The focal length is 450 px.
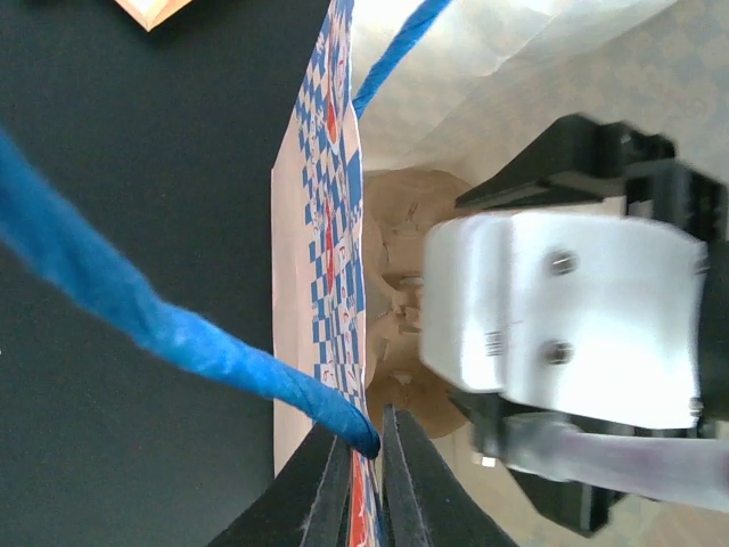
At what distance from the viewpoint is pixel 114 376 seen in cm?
32.9

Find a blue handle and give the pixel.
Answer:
(137, 308)

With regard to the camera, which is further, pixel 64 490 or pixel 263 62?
pixel 263 62

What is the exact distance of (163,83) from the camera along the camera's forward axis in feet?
1.22

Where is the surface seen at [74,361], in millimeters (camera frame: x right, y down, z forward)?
(-213, 62, 324)

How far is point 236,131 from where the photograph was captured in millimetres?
380

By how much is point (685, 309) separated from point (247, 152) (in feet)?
1.12

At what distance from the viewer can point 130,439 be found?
0.33 metres

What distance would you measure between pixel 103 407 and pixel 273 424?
125 millimetres

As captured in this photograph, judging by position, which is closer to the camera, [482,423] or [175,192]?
[482,423]

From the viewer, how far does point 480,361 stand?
0.10 metres

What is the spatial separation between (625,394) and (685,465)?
0.117ft

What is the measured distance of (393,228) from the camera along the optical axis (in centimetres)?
35.0

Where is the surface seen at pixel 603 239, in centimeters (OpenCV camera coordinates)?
(5.4, -0.8, 10.0)

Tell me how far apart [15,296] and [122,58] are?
207mm

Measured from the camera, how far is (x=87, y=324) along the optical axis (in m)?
0.33

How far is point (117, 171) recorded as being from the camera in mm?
352

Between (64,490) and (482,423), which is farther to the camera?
(64,490)
